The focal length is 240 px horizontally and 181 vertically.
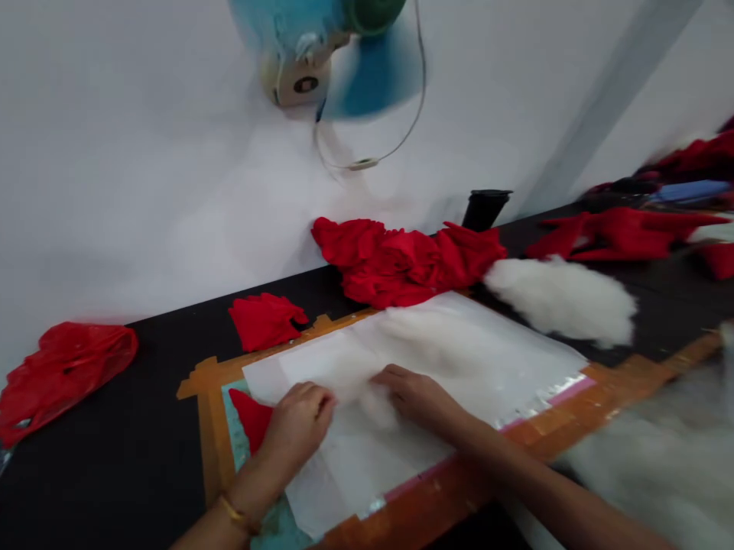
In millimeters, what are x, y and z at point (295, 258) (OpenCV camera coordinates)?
(-198, -62, 640)

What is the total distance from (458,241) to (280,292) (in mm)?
598

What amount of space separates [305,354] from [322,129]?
575mm

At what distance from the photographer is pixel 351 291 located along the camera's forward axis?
0.539 meters

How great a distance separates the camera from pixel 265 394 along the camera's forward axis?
0.374m

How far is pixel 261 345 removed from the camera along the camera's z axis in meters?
0.428

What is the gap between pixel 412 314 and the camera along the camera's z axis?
487 millimetres

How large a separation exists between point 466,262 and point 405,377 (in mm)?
388

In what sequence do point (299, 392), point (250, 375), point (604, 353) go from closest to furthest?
point (299, 392), point (250, 375), point (604, 353)

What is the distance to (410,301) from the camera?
567 millimetres

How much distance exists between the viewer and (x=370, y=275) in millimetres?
541

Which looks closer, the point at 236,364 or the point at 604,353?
the point at 236,364

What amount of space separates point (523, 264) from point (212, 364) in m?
0.654

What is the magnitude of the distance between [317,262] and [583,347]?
557mm

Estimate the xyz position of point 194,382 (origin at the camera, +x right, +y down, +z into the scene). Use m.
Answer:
(-0.309, 0.264, 0.374)

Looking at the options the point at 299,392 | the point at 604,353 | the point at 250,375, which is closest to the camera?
the point at 299,392

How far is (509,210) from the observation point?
108.2 cm

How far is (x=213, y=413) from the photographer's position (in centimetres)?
34.2

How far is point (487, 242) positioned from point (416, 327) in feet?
1.007

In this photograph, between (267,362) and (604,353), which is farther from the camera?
(604,353)

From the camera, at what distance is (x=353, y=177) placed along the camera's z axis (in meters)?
0.569

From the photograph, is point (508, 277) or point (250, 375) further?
point (508, 277)

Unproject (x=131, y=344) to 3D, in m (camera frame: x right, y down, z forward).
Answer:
(-0.498, 0.201, 0.406)
